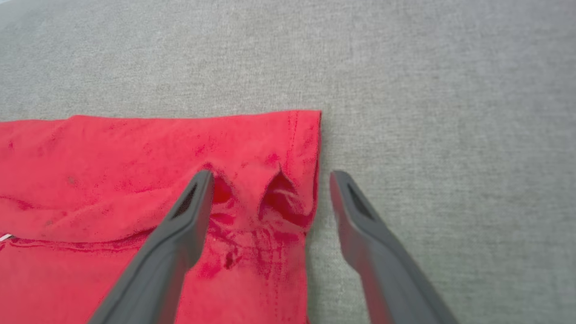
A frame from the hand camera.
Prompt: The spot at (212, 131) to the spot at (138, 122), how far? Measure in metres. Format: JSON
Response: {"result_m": 0.055}

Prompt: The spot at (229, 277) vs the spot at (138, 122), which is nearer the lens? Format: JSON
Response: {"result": "spot at (229, 277)"}

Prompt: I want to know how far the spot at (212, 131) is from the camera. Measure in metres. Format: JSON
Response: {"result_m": 0.172}

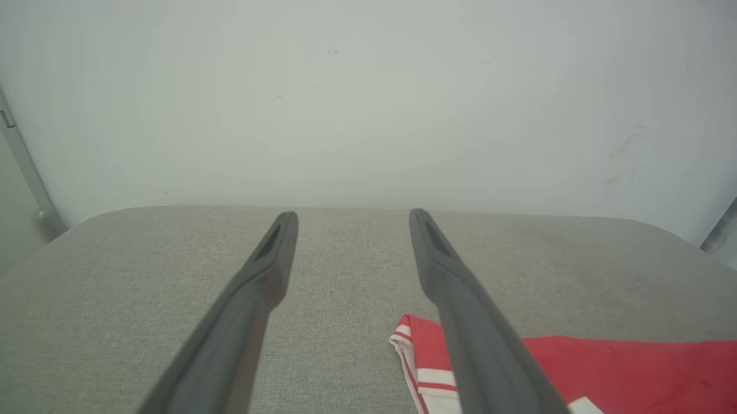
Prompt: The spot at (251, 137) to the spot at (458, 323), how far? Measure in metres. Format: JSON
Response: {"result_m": 0.628}

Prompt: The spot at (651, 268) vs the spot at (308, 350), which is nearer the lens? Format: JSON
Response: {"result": "spot at (308, 350)"}

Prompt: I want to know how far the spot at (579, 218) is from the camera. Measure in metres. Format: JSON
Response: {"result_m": 0.555}

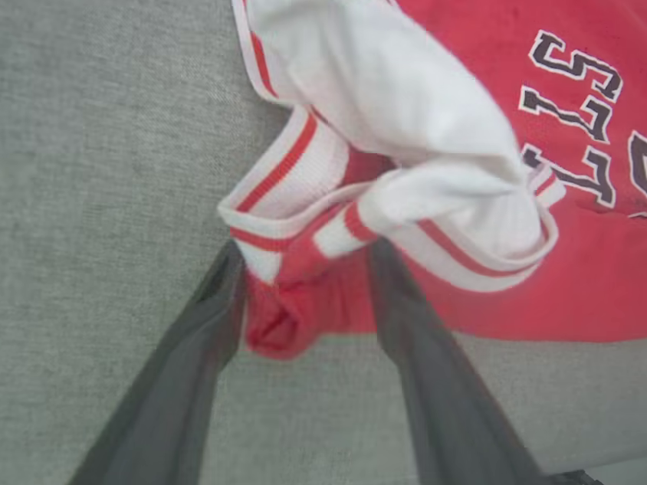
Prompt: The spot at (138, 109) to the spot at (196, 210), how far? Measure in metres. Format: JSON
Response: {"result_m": 0.040}

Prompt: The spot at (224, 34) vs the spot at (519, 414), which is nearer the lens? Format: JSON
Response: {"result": "spot at (224, 34)"}

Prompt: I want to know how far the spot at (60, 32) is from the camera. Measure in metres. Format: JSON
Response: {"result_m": 0.120}

